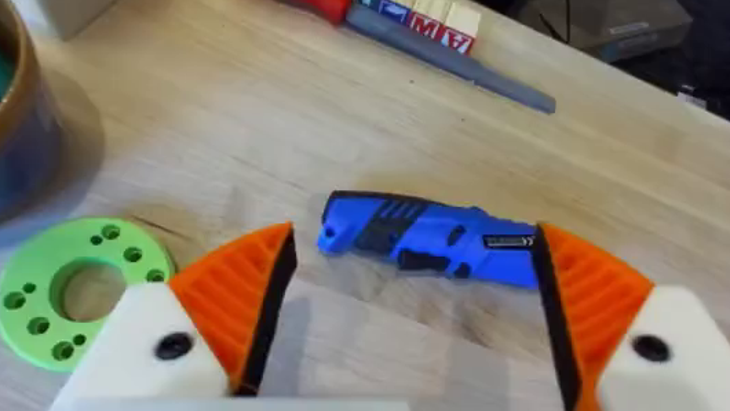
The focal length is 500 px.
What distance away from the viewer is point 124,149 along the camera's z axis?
0.352m

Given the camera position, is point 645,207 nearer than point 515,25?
Yes

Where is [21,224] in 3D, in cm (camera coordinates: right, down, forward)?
(-20.7, 1.1, 32.0)

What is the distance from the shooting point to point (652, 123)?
0.474 meters

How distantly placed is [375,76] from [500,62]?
0.125m

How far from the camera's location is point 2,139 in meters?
0.253

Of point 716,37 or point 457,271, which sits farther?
point 716,37

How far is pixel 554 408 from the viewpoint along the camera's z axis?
0.342 m

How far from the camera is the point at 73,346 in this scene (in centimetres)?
28.2

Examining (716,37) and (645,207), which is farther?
(716,37)

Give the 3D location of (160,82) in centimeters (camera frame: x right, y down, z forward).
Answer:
(-14.8, -9.0, 37.8)

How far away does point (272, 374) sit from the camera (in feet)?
1.031

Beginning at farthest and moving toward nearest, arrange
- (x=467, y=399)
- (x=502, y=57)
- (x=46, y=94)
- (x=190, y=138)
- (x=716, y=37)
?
(x=716, y=37) > (x=502, y=57) > (x=190, y=138) > (x=467, y=399) > (x=46, y=94)

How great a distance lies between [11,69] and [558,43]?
0.440 metres

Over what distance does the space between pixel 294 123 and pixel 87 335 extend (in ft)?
0.638

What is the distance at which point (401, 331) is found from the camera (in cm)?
34.2

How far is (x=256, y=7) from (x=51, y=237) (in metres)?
0.237

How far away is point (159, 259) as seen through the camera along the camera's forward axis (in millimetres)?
309

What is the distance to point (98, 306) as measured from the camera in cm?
30.5

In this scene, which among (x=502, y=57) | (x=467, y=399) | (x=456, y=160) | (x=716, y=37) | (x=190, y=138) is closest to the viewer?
(x=467, y=399)

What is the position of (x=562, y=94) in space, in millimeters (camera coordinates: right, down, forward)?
(186, -104, 462)

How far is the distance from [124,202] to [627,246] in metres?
0.385

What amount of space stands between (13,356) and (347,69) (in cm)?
29.5
